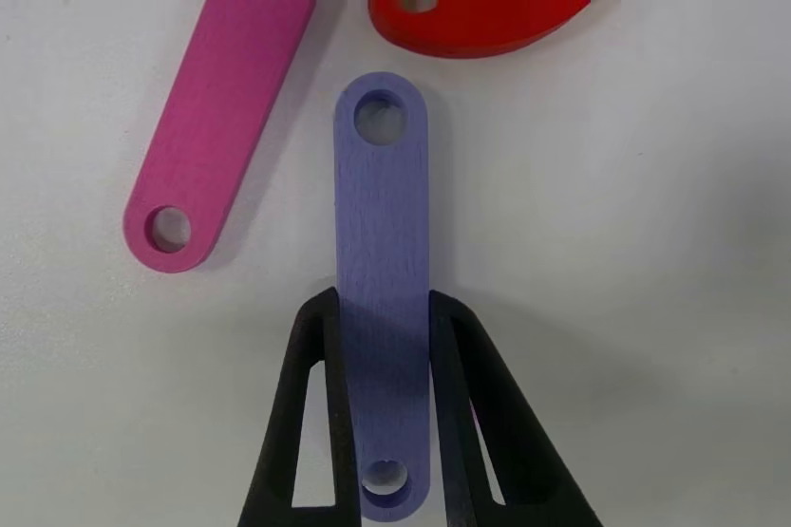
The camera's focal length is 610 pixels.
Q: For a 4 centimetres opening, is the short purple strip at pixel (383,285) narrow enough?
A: Yes.
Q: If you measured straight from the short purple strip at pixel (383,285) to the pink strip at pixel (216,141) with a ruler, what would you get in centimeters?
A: 4.2 centimetres.
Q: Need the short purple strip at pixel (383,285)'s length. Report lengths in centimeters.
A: 8.6 centimetres.
